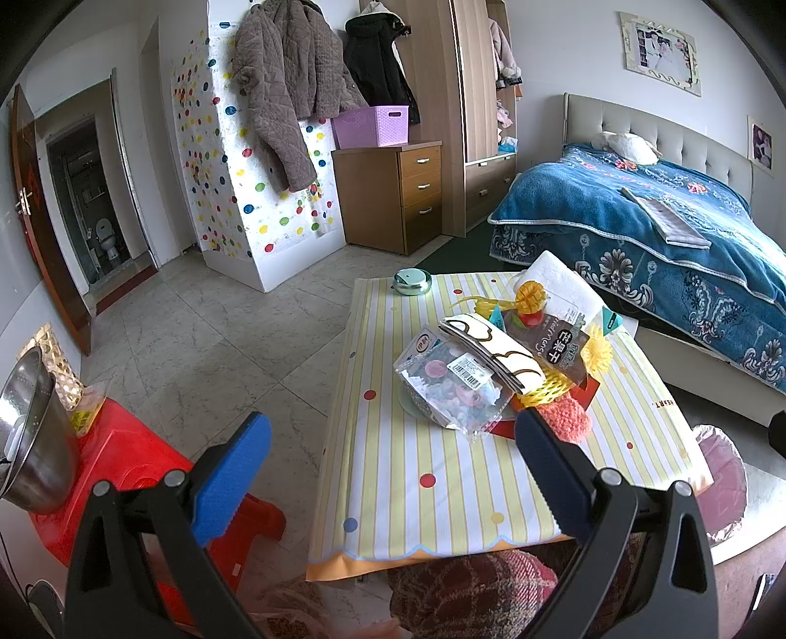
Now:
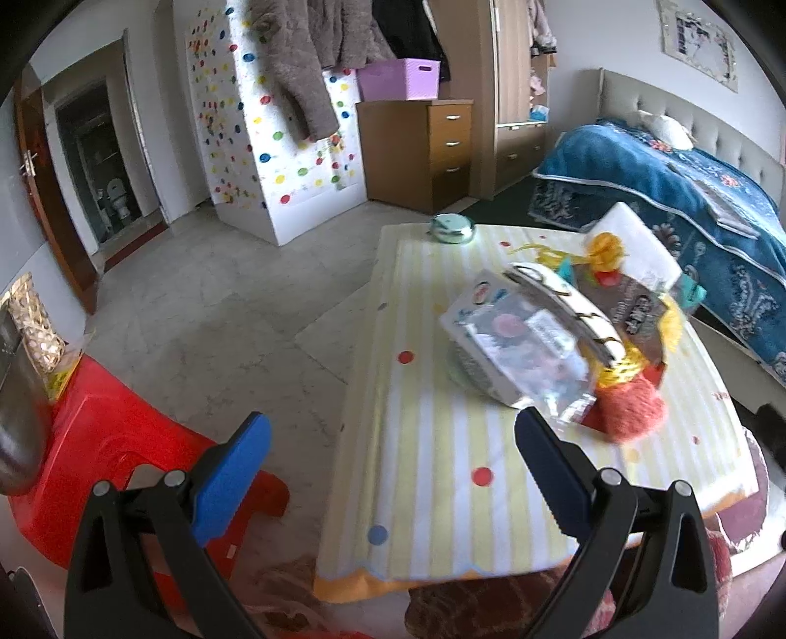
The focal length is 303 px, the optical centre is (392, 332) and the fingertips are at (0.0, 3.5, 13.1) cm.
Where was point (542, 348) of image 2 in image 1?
[460, 383]
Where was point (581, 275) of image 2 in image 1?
[510, 318]
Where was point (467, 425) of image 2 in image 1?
[416, 444]
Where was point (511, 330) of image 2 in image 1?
[437, 372]
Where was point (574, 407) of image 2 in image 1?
[484, 426]
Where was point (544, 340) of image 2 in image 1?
[461, 378]
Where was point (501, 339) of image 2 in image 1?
[429, 379]
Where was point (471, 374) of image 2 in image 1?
[418, 405]
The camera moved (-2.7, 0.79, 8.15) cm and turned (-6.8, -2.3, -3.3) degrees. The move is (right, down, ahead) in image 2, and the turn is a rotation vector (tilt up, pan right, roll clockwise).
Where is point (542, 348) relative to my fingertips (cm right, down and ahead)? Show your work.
Match in image 1: (460, 383)
Lens distortion: too large to triangulate
Depth ~ 17.2 cm
Right of the camera ~ 9.4 cm
Down from the camera ~ 1.0 cm
From the fingertips = (right, down, depth) - fingertips = (9.4, 1.0, 17.2) - (0.0, 3.5, 13.1) = (9.4, -2.5, 4.1) cm
Between the fingers? no
